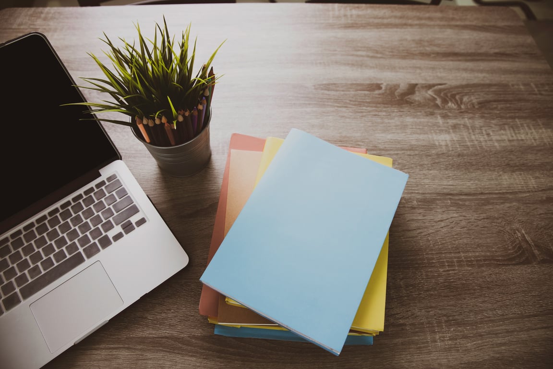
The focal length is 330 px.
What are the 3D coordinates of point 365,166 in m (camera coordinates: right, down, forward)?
(0.16, -0.03, 0.58)

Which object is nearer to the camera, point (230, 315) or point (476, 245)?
point (230, 315)

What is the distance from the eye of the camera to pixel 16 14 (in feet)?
2.64

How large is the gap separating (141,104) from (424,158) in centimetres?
54

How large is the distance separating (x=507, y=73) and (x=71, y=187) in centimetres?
96

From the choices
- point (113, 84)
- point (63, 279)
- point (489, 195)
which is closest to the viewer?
point (113, 84)

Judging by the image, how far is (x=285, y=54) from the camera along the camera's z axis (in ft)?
2.53

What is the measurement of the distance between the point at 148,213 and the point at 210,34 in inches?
18.4

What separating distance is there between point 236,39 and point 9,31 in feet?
1.77

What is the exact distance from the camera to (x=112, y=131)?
67 cm

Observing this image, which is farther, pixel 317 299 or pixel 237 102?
pixel 237 102

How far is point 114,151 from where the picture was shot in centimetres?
57

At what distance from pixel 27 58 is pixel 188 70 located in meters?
0.24

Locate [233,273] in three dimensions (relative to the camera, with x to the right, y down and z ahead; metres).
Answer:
(-0.07, 0.13, 0.50)

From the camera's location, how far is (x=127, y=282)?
525 millimetres

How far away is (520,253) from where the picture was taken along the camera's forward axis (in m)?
0.59

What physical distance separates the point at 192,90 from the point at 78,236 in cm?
32

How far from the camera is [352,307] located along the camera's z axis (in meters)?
0.48

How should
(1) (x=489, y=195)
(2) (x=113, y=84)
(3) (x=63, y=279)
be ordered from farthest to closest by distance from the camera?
(1) (x=489, y=195) > (3) (x=63, y=279) > (2) (x=113, y=84)

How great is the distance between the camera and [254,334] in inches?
20.3

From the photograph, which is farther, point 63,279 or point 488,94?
point 488,94

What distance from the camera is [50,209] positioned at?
57cm

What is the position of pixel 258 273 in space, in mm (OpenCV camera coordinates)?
(-27, 135, 497)
